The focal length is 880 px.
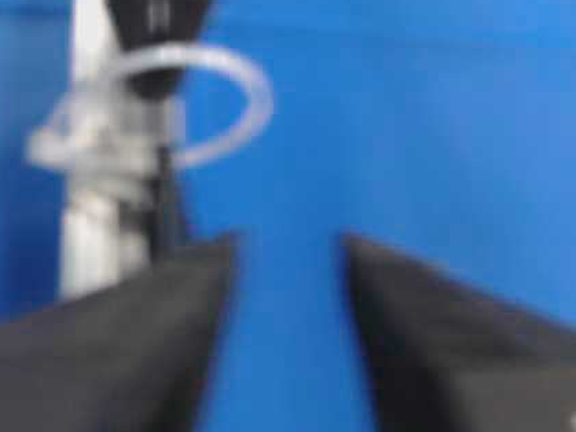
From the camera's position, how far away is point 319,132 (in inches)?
11.93

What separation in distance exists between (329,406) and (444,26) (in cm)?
16.7

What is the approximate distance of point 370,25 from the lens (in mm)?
336

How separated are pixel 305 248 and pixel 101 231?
2.80 inches

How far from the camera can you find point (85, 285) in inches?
8.84

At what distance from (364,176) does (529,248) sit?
2.37 inches

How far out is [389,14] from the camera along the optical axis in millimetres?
341

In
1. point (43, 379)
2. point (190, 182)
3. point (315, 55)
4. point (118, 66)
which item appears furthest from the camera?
point (315, 55)

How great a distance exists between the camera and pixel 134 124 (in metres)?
0.247

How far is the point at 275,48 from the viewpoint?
31.9cm

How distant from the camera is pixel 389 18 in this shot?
1.115 ft

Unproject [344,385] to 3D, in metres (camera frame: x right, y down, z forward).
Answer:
(0.016, 0.049, 0.254)

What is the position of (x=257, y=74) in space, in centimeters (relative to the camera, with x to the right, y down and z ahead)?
(-1.1, -5.0, 31.1)

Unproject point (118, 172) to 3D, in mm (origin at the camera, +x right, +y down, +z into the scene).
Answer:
(-45, -12, 235)

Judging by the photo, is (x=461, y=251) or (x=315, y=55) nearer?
(x=461, y=251)

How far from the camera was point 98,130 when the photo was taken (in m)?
0.244

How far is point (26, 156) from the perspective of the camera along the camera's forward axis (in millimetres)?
274

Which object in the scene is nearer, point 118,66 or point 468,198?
point 118,66

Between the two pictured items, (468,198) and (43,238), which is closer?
(43,238)

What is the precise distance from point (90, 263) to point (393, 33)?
164 millimetres

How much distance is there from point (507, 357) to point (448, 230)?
216 mm

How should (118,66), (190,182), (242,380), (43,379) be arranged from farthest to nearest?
(190,182) → (242,380) → (118,66) → (43,379)

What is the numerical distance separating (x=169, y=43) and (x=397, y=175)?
11.4 centimetres
